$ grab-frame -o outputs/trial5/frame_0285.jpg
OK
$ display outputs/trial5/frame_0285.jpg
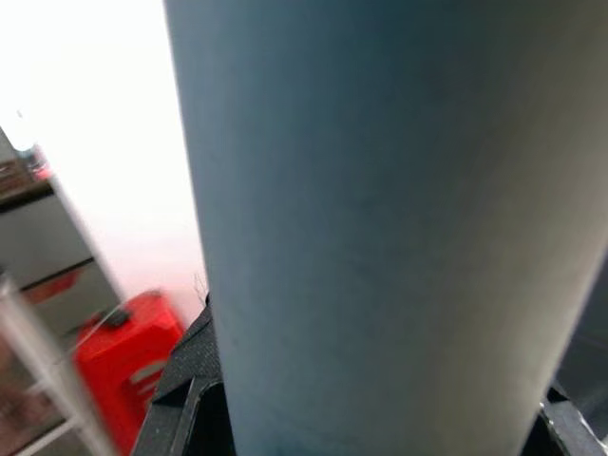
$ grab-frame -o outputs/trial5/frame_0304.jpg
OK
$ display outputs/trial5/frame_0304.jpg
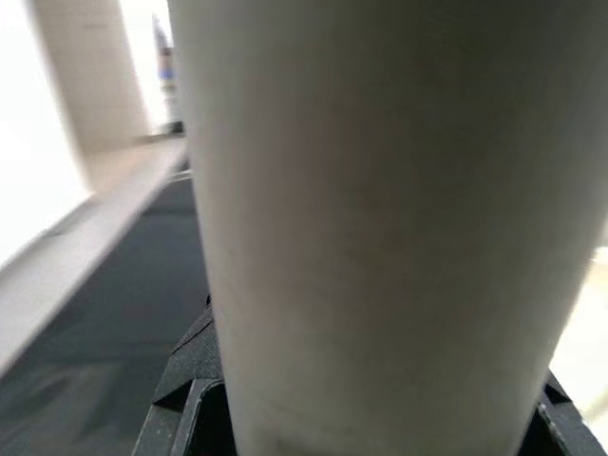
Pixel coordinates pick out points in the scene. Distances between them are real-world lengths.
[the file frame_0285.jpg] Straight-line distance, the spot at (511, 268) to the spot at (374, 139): 1 inch.
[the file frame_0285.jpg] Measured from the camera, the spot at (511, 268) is 2 inches away.
